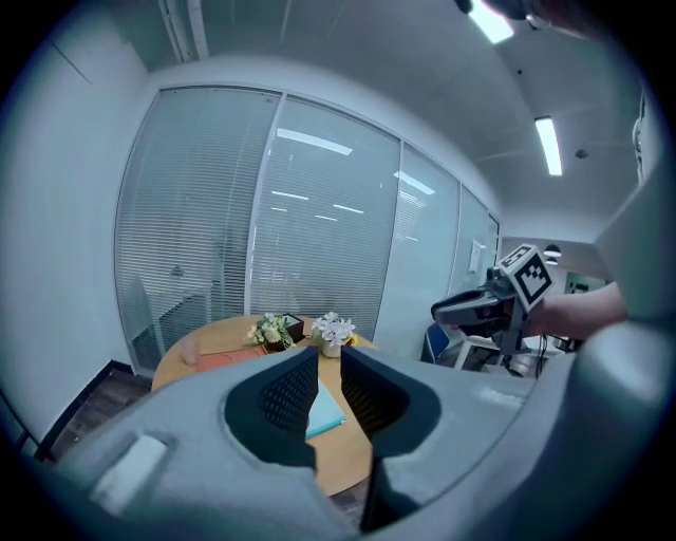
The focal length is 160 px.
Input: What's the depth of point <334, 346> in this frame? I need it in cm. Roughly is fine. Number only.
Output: 68
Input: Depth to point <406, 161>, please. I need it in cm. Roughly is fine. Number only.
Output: 131
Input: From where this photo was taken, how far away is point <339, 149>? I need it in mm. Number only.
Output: 1062
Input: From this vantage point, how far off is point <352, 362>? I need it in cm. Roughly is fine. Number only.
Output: 9
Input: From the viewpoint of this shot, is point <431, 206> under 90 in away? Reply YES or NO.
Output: YES
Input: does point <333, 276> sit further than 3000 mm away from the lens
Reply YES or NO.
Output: NO
